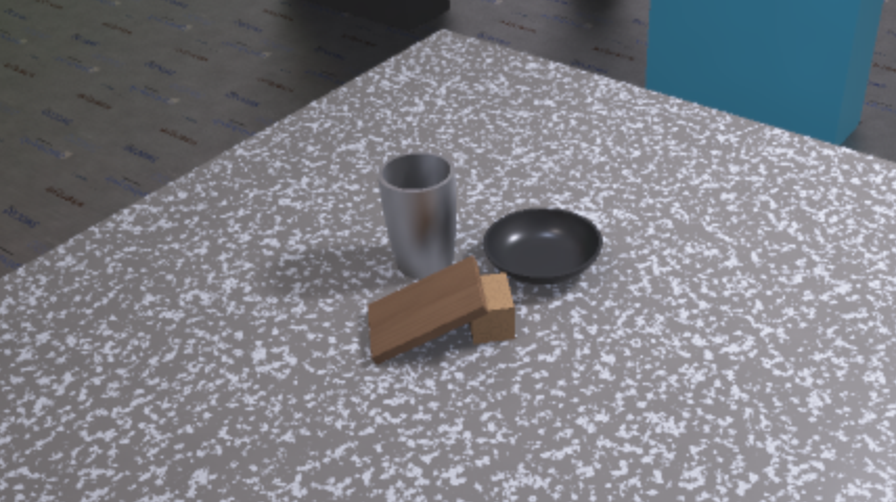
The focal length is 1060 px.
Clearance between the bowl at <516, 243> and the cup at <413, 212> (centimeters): 2
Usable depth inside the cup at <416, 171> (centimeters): 8
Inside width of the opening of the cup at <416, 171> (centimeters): 5
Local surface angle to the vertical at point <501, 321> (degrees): 1
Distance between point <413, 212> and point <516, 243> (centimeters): 11
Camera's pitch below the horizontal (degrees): 36
